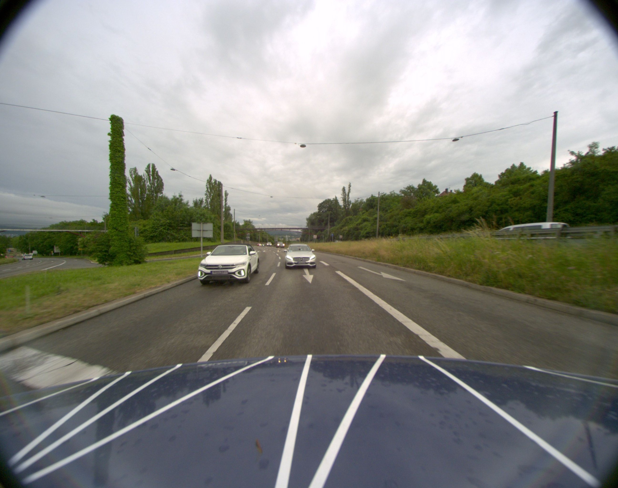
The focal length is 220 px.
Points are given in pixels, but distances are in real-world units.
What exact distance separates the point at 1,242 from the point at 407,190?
3828 inches

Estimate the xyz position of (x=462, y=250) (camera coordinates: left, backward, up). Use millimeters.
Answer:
(-6709, -9587, -192)

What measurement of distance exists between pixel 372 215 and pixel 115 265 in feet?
204

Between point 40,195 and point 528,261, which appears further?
point 40,195

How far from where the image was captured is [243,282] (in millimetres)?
7972

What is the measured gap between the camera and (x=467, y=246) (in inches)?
390

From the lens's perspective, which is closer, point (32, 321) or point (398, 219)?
point (32, 321)

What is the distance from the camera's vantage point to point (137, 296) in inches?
260

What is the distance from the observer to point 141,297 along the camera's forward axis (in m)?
6.40

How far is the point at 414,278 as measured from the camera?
382 inches

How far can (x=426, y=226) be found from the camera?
1463 inches

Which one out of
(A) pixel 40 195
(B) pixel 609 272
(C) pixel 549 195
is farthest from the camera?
(A) pixel 40 195

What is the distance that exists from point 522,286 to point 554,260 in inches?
46.6

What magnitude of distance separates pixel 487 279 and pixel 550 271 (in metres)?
1.35

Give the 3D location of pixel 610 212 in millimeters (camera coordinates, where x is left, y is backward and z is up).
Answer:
(-23260, -16785, 2618)

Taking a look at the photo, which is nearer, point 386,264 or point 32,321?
point 32,321

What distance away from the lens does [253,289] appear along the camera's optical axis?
7774 millimetres

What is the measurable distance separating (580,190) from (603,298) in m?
23.3

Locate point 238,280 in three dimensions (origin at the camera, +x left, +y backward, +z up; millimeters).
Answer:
(2523, -7617, -1188)

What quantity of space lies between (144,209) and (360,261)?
3344 inches

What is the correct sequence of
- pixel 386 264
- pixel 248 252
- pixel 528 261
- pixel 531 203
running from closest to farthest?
pixel 528 261 < pixel 248 252 < pixel 386 264 < pixel 531 203

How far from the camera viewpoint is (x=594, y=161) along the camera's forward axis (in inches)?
732

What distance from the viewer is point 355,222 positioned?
70731 mm
